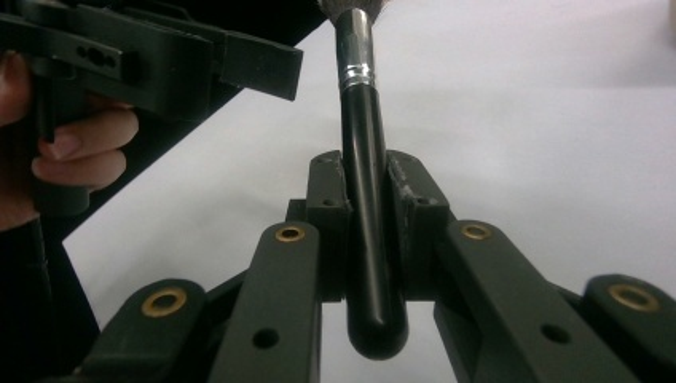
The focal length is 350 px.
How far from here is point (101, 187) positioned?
18.3 centimetres

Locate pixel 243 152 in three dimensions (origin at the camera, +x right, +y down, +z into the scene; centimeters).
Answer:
(-9.3, -3.8, 34.2)

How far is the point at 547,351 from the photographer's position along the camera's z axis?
40 mm

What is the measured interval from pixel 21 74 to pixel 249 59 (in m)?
0.085

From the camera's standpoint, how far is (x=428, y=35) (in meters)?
0.349

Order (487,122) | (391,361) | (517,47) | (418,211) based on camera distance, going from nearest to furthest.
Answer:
(418,211) < (391,361) < (487,122) < (517,47)

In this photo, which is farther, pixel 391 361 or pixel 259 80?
pixel 259 80

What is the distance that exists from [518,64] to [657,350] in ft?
0.793

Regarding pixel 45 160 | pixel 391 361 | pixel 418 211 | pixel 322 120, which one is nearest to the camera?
pixel 418 211

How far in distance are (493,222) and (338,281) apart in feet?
0.368

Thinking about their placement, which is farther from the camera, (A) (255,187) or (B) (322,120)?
(B) (322,120)

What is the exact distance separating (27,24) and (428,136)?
0.649 feet

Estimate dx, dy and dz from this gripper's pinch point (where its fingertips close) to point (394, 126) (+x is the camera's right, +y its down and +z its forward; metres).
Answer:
(0.033, -0.054, 0.142)

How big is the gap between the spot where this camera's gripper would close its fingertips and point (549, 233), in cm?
8.6

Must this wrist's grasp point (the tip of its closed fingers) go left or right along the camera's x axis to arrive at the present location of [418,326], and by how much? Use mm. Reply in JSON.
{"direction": "right", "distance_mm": 24}

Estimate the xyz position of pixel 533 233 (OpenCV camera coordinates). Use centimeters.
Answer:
(8.3, 1.8, 14.7)

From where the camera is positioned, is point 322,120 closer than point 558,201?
No

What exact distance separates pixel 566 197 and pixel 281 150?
22.2 cm

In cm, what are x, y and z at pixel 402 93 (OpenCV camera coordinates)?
(5.4, -8.1, 28.6)

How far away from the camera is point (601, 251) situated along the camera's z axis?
129 mm

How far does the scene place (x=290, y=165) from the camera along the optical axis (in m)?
0.284

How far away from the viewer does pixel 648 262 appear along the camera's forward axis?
0.120 metres

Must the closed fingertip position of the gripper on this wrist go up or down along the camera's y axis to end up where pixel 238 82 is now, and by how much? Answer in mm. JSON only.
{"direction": "up", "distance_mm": 59}

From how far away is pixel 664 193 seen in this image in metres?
0.134

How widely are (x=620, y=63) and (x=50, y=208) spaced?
317mm

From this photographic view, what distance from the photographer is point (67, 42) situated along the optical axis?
95 millimetres

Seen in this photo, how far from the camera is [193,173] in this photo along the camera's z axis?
361 mm
